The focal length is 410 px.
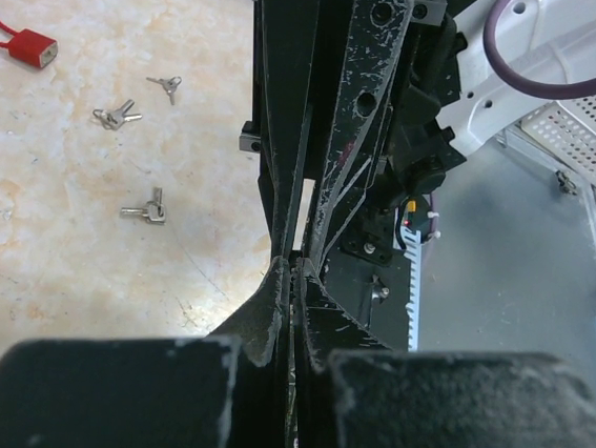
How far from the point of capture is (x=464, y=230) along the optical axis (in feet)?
1.939

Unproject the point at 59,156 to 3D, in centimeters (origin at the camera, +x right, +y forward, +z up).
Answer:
(-22.5, 37.9, 6.4)

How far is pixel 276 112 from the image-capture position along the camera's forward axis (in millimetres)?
161

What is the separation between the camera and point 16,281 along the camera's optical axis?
0.321m

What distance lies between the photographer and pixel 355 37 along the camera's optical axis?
15.1 cm

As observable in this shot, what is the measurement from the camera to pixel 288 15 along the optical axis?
0.154 metres

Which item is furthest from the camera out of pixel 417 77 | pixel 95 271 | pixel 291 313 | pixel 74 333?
pixel 95 271

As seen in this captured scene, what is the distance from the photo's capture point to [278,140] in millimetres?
161

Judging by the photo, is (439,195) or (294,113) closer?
(294,113)

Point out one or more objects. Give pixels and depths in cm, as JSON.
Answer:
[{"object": "red padlock", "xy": [33, 48], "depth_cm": 39.1}]

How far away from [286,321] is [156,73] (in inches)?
17.98

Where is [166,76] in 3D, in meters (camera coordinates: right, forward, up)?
(-0.155, 0.476, 0.174)

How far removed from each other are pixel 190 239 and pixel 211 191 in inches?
2.40

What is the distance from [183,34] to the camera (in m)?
0.517

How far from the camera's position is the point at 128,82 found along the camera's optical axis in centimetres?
44.8

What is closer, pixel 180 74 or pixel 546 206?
pixel 180 74

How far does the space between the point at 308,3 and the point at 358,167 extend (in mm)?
67

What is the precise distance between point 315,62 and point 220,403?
0.150 meters
